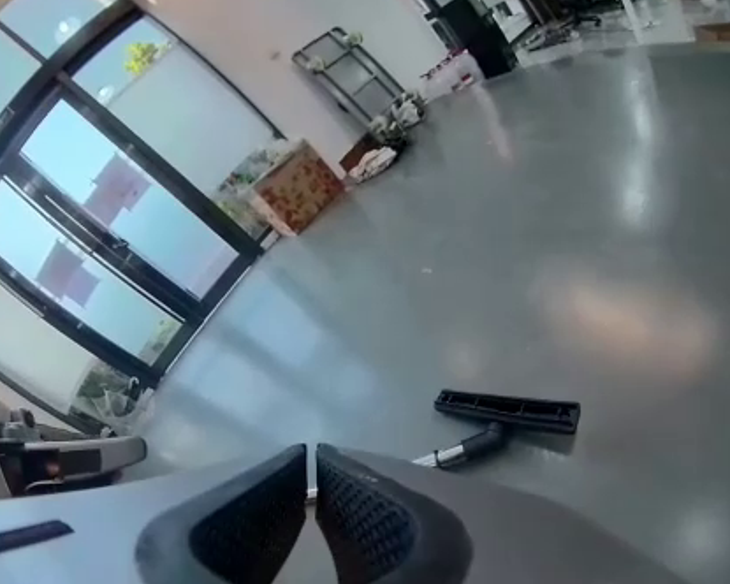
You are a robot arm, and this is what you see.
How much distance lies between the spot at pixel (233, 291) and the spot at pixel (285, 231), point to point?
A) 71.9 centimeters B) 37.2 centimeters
A) 71.9 centimeters

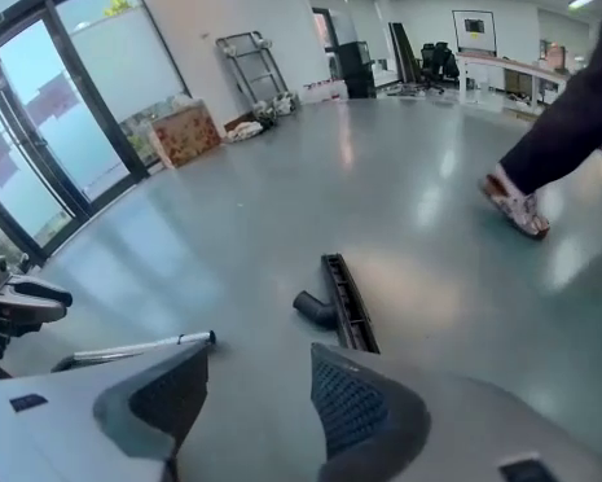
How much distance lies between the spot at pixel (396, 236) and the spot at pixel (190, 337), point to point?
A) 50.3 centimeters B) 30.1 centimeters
A) 50.3 centimeters

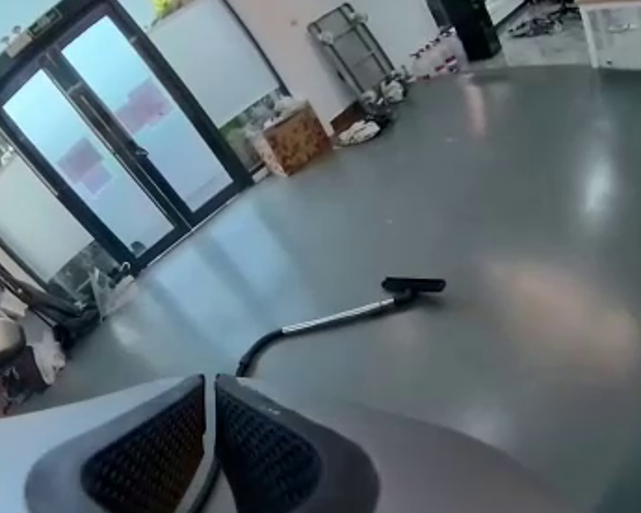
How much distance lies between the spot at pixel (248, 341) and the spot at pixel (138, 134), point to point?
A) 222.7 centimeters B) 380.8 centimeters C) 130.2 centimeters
A) 222.7 centimeters

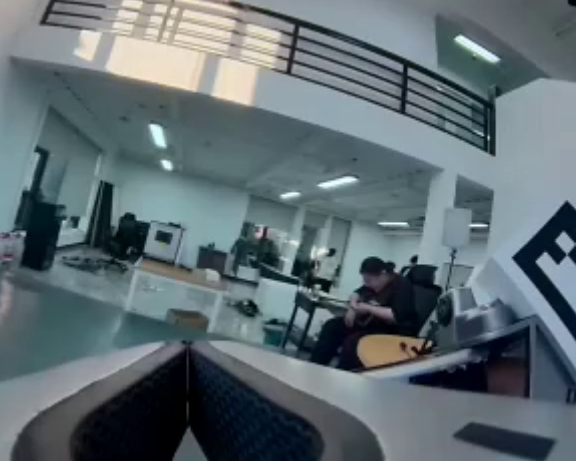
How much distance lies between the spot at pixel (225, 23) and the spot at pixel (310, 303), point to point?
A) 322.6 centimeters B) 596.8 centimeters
A) 322.6 centimeters

